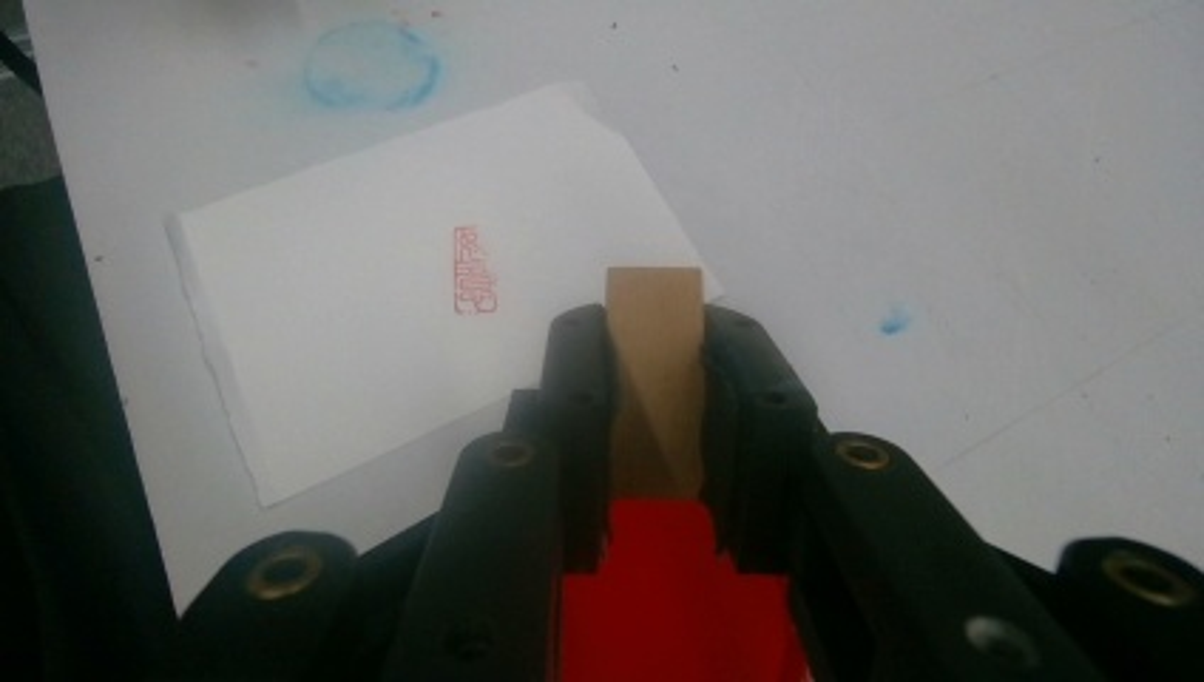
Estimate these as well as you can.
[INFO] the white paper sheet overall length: 15.1 cm
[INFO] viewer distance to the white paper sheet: 19.6 cm
